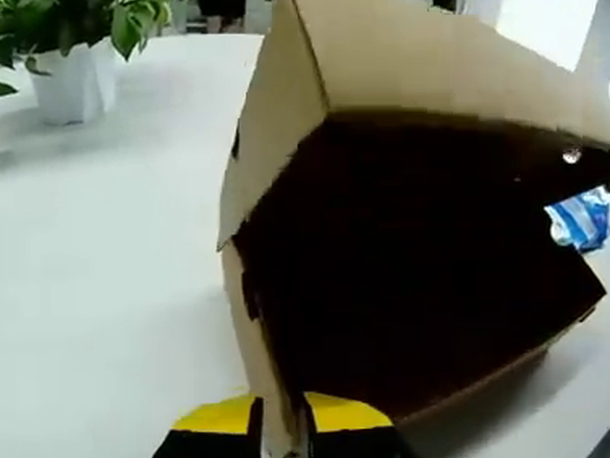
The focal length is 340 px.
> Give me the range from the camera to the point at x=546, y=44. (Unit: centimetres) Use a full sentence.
The range from the camera to the point at x=546, y=44 is 367.8 centimetres.
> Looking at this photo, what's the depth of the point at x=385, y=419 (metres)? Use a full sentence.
The point at x=385, y=419 lies at roughly 0.084 metres from the camera.
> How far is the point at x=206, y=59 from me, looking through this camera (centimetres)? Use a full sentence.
The estimated depth of the point at x=206, y=59 from the camera is 69.5 centimetres.
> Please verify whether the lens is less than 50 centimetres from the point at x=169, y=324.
yes
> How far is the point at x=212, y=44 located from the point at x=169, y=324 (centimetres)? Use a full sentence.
The vector from the point at x=212, y=44 to the point at x=169, y=324 has a length of 82.0 centimetres.
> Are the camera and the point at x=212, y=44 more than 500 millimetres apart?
yes
